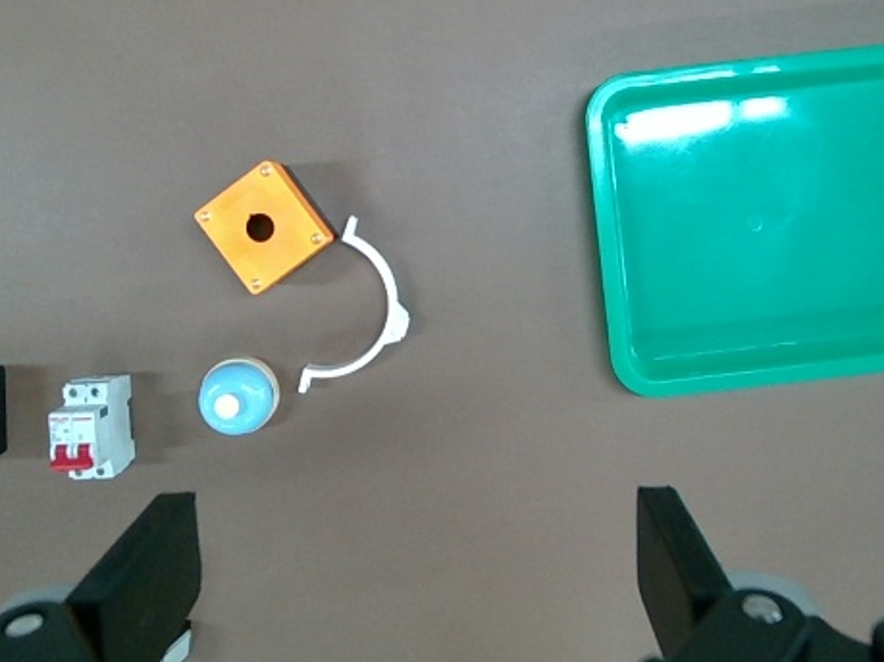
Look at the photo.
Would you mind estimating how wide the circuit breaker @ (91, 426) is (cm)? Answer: 6.2
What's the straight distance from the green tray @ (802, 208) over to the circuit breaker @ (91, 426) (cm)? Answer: 59.9
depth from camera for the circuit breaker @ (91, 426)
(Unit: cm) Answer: 57.0
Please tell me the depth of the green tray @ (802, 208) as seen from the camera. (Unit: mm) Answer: 627
